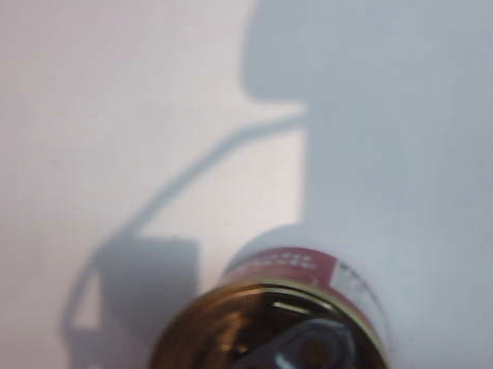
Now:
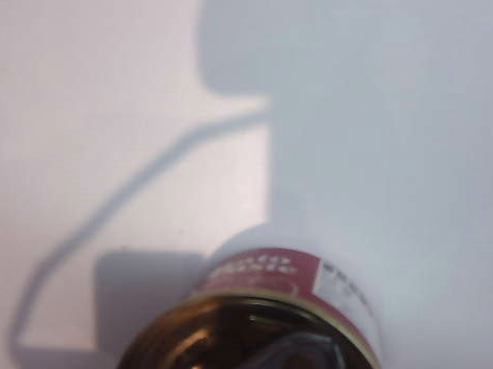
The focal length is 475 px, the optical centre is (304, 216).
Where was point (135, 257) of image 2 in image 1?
[178, 248]
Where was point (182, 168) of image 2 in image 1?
[223, 168]
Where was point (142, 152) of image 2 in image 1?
[188, 153]
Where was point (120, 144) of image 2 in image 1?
[169, 146]
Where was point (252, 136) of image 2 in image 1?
[288, 140]
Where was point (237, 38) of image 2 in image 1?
[276, 51]
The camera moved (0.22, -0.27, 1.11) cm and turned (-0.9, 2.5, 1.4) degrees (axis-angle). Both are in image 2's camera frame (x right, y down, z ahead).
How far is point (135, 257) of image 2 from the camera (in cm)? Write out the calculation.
In image 1: (178, 248)
Lens distortion: small
Corrected for the turn = (178, 248) rotated by (0.9, -2.5, -1.4) degrees = (156, 244)
Disparity in x = 156 - 135 = 21 px
Pixels from centre = 156 - 304 = -148 px
Depth = (focal length * move right - pixels from centre * move ahead) / disparity = (475 * 0.22 - (-148) * 1.11) / 21 = (104.5 - (-164.28)) / 21 = 268.78 / 21 = 12.8 cm
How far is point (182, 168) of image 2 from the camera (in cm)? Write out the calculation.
In image 1: (223, 168)
Lens distortion: small
Corrected for the turn = (223, 168) rotated by (0.9, -2.5, -1.4) degrees = (200, 162)
Disparity in x = 200 - 182 = 18 px
Pixels from centre = 200 - 304 = -104 px
Depth = (focal length * move right - pixels from centre * move ahead) / disparity = (475 * 0.22 - (-104) * 1.11) / 18 = (104.5 - (-115.44)) / 18 = 219.94 / 18 = 12.2 cm
